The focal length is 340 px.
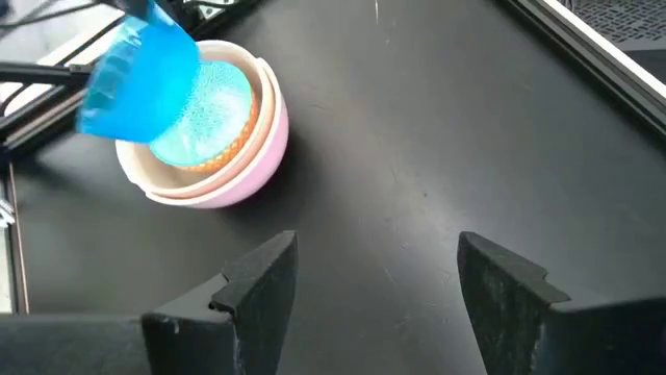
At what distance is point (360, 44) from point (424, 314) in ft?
1.141

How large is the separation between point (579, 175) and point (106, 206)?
58.4 centimetres

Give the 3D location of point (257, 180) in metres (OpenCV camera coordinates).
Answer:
(-0.080, -0.009, 0.354)

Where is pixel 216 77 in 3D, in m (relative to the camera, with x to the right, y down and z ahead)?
(-0.120, -0.114, 0.344)

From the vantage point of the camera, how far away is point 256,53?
501 millimetres

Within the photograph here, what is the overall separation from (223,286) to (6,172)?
701mm

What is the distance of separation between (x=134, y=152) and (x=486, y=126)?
0.388m

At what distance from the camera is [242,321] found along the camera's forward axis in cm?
6.1

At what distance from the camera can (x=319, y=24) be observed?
0.489 m

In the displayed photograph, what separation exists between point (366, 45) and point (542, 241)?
1.045 ft

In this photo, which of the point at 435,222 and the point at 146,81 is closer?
the point at 146,81

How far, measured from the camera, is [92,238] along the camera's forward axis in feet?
1.517

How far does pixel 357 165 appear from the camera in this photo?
400mm

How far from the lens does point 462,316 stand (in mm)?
318

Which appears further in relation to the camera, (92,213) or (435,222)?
(92,213)

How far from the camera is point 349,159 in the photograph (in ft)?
1.329

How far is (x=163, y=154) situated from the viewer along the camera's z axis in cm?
34.5

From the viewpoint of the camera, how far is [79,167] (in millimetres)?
514

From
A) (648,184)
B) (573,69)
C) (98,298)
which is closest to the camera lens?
(648,184)

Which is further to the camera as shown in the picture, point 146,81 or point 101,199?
point 101,199

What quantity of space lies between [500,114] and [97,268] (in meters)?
0.538

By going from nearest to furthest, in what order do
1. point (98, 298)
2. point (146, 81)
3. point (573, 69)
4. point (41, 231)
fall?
1. point (146, 81)
2. point (573, 69)
3. point (98, 298)
4. point (41, 231)

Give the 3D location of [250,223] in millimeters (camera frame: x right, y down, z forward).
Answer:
(-101, 42, 409)
